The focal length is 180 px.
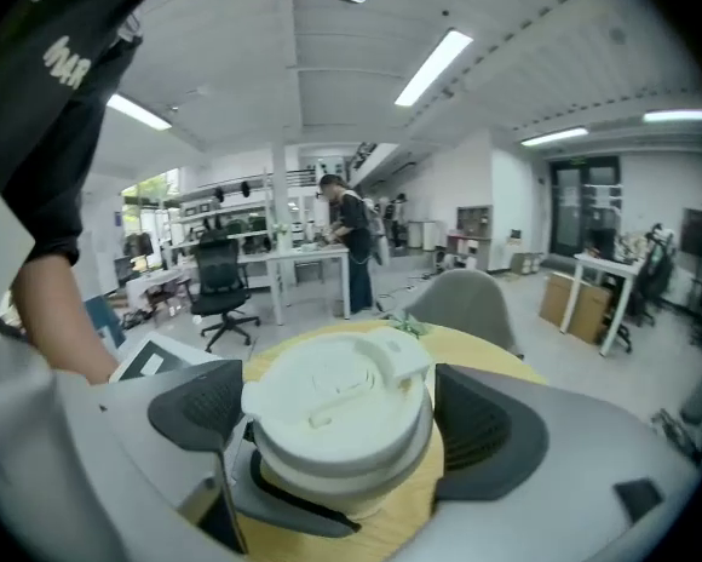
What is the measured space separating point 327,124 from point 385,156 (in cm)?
181.7

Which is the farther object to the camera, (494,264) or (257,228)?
(494,264)

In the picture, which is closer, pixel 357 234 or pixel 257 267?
pixel 357 234

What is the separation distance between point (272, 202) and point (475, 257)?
154.79 inches

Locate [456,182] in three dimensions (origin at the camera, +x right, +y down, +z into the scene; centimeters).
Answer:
(239.7, -216.4, 349.9)

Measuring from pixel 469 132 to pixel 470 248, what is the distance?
96.32 inches

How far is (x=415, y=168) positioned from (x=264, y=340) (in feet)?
18.366

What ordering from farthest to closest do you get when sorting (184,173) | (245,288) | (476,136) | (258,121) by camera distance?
(184,173), (476,136), (258,121), (245,288)

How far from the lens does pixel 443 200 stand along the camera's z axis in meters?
3.998

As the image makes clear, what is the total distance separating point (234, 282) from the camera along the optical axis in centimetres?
183.5

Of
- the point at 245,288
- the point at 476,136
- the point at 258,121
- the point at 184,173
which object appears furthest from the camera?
the point at 184,173

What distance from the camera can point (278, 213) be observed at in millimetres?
3103

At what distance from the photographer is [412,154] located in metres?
4.196

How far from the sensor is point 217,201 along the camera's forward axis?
245.2cm

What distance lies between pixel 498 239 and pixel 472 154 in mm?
1774

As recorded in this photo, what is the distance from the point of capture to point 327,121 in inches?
103.95

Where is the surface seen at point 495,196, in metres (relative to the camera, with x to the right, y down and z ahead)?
(2.720, -1.525, 2.760)

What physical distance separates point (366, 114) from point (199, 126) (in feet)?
9.322

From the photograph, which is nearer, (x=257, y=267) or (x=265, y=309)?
(x=265, y=309)

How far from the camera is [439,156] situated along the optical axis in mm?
3757

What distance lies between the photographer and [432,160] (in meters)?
4.000

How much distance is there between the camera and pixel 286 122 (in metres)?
2.452

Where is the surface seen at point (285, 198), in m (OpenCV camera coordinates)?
(-1.208, -1.543, 3.061)
